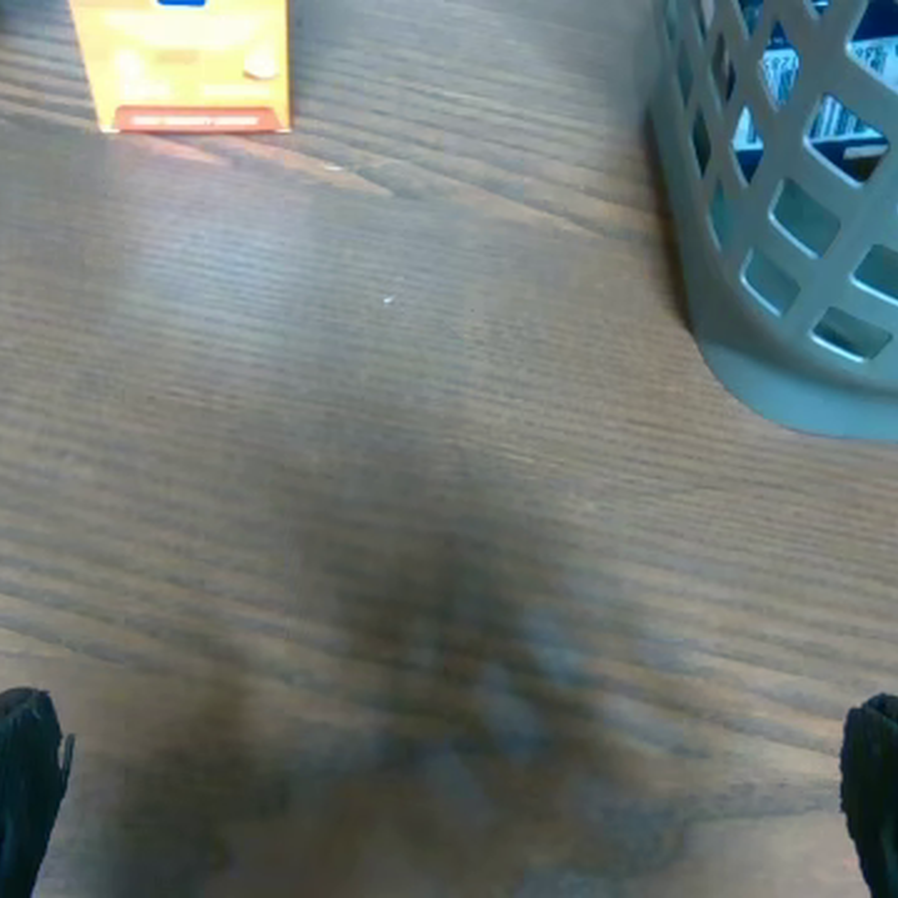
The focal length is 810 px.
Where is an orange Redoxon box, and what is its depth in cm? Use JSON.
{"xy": [185, 58], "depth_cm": 27.0}
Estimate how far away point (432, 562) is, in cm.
21.5
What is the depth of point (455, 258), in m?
0.278
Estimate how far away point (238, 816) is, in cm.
17.5
